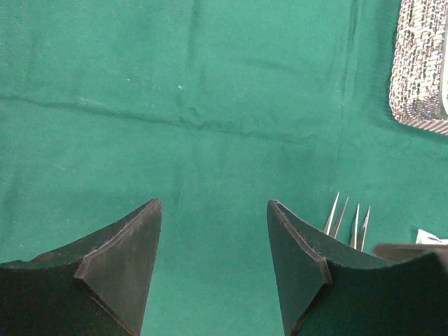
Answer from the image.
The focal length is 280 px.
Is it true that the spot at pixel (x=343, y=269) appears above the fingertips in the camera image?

no

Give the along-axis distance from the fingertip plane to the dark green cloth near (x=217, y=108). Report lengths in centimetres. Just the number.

13

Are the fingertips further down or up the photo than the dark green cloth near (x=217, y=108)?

down

